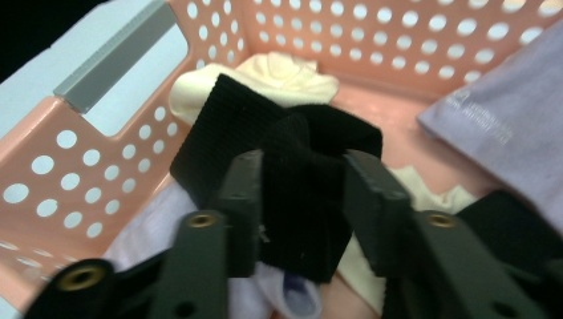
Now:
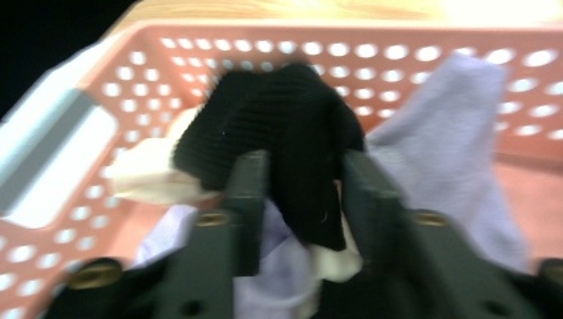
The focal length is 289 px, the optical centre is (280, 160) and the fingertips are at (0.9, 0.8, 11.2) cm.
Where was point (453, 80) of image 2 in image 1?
out of view
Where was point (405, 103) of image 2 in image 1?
[507, 57]
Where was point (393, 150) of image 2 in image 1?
[484, 109]
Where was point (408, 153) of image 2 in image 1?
[502, 112]
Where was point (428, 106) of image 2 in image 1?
[537, 62]
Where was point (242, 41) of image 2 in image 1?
out of view
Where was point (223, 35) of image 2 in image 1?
out of view
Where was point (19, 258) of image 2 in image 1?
[87, 161]
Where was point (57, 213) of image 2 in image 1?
[125, 126]
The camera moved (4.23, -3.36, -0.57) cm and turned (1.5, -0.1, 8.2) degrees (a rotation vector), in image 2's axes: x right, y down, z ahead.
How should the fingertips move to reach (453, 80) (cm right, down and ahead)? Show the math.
Match in image 1: out of view, so can't triangulate
Depth by eye ≈ 13.1 cm
Right of the camera = (x - centre x) * depth / focal length = (453 - 280) * 13.1 / 289 = 7.8 cm
Down from the camera = (y - centre y) * depth / focal length = (80 - 160) * 13.1 / 289 = -3.6 cm
From the fingertips = (right, down, depth) - fingertips = (7.8, -3.6, 13.1) - (0.9, 0.8, 11.2) = (6.9, -4.4, 1.9) cm
Is that point where the fingertips would close? no
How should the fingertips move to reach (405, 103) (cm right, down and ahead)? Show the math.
Match in image 1: (507, 57)
Lens distortion: small
With the camera's turn undone = (507, 57) rotated by (-1.5, 0.1, -8.2) degrees = (489, 34)
Parallax in x = 489 - 405 = 84 px
Pixels from centre = 489 - 280 = 209 px
Depth = (focal length * move right - pixels from centre * move ahead) / parallax = (289 * 4.23 - 209 * (-0.57)) / 84 = (1222.47 - (-119.13)) / 84 = 1341.6 / 84 = 16.0 cm
Right of the camera = (x - centre x) * depth / focal length = (405 - 280) * 16.0 / 289 = 6.9 cm
Down from the camera = (y - centre y) * depth / focal length = (103 - 160) * 16.0 / 289 = -3.2 cm
From the fingertips = (right, down, depth) - fingertips = (6.9, -3.2, 16.0) - (0.9, 0.8, 11.2) = (6.0, -4.0, 4.8) cm
Is that point where the fingertips would close? no
